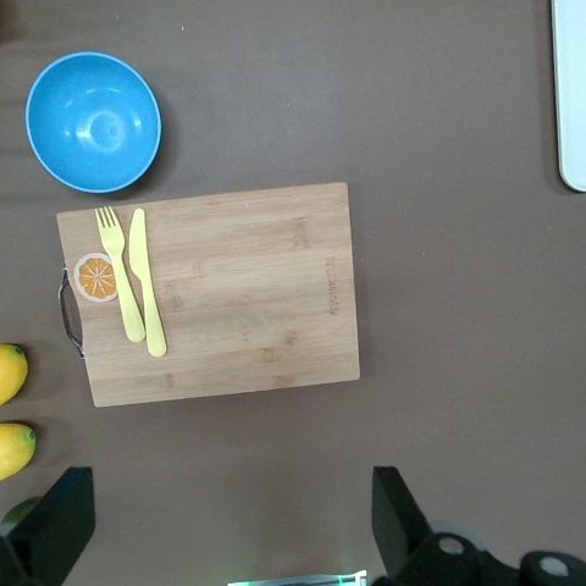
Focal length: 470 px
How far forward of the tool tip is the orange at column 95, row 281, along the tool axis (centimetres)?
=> Roughly 38.2 cm.
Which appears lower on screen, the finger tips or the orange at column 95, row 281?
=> In the picture, the finger tips appear lower than the orange at column 95, row 281.
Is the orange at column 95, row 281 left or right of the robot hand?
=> Hmm, left.
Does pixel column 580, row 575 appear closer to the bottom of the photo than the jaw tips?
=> Yes.
